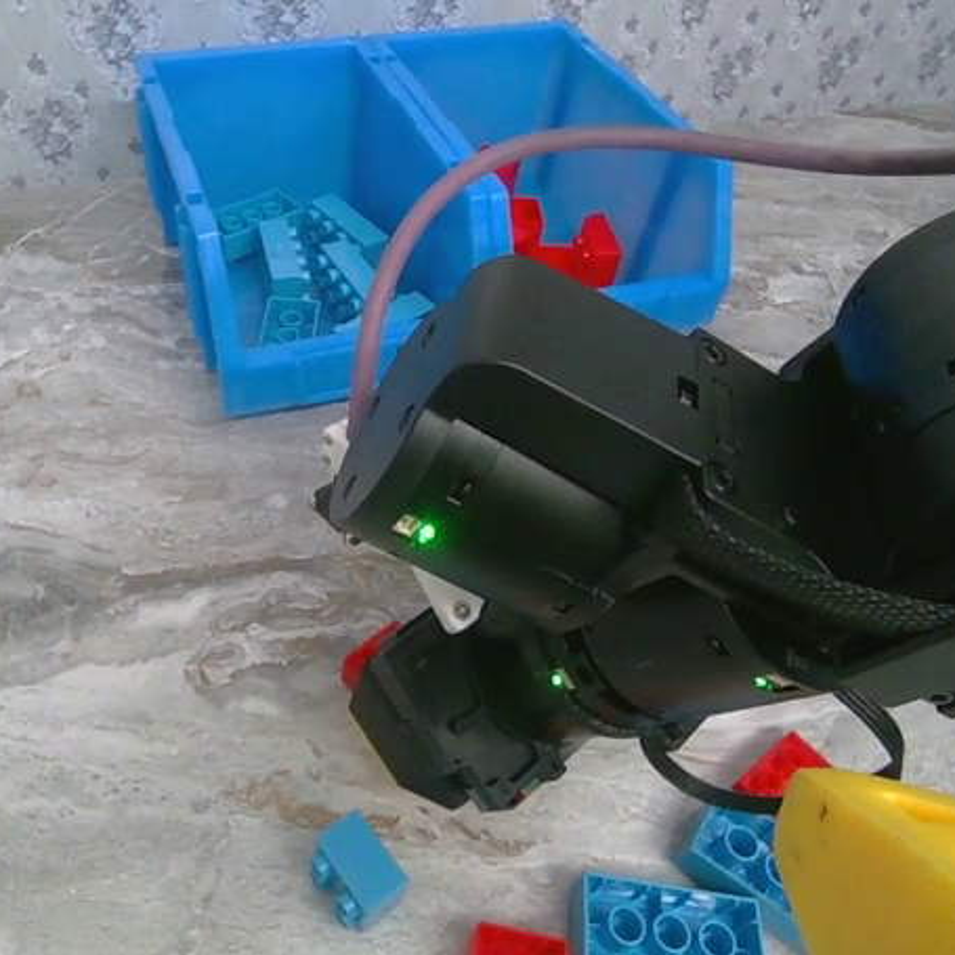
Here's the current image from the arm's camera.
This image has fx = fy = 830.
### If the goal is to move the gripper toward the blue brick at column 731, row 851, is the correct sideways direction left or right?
Right.

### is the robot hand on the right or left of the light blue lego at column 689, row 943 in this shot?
Left.

